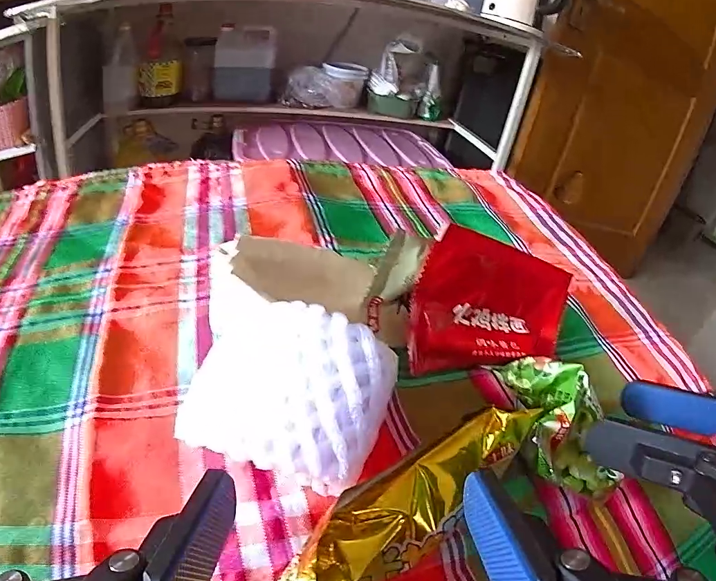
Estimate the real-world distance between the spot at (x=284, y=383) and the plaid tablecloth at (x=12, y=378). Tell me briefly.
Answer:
My estimate is 0.14 m.
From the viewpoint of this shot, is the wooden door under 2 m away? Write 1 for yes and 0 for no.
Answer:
1
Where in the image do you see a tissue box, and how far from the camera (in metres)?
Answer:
The camera can't see the tissue box from here.
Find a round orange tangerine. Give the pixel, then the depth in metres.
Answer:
I can't find the round orange tangerine in this picture.
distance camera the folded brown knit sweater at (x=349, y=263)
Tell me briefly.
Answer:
I don't see a folded brown knit sweater.
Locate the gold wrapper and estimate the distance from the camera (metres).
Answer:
(x=407, y=524), 0.11 m
